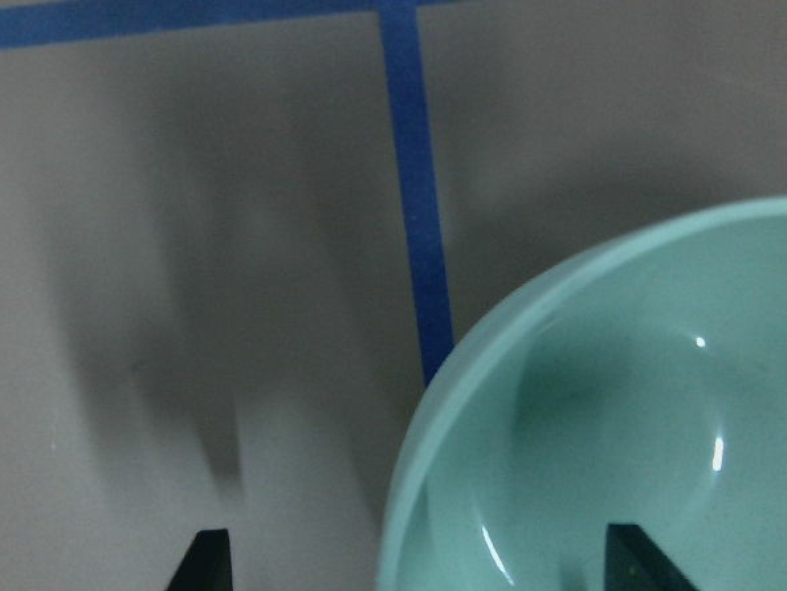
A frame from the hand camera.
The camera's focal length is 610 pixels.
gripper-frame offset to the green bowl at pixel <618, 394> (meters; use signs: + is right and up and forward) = (0.06, 0.04, 0.02)
